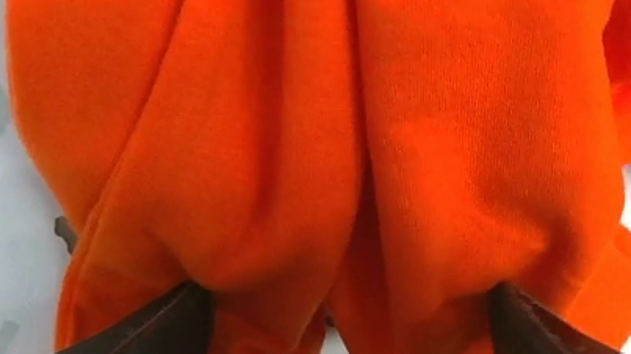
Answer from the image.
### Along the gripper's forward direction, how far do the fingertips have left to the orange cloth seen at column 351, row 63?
about 2.2 centimetres

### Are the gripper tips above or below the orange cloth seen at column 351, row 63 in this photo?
below

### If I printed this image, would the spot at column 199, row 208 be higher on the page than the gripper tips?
yes

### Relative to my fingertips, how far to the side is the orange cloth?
0.2 centimetres to the right

